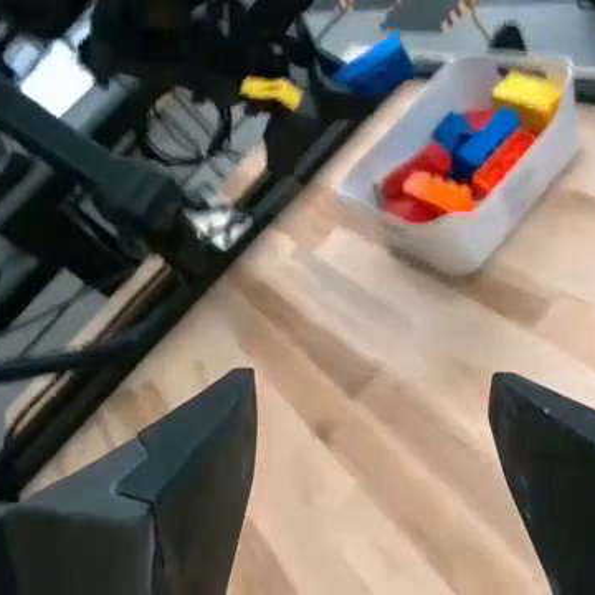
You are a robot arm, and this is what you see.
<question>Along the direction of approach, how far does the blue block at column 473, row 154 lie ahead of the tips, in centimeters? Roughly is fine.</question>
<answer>about 39 centimeters</answer>
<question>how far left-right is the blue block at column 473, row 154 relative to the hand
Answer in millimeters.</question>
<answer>right 115 millimeters</answer>
